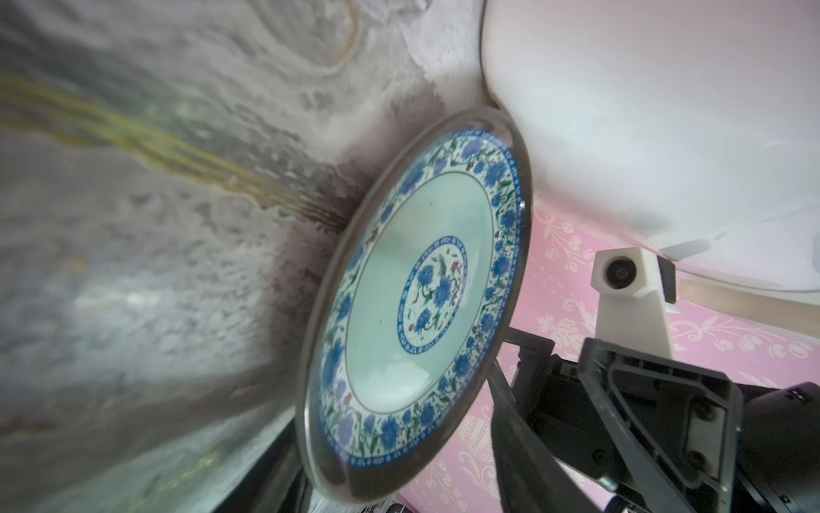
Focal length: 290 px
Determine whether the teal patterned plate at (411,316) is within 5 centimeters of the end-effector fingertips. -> Yes
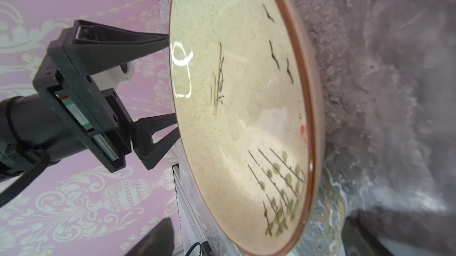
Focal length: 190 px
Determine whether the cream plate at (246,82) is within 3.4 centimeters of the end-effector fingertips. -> No
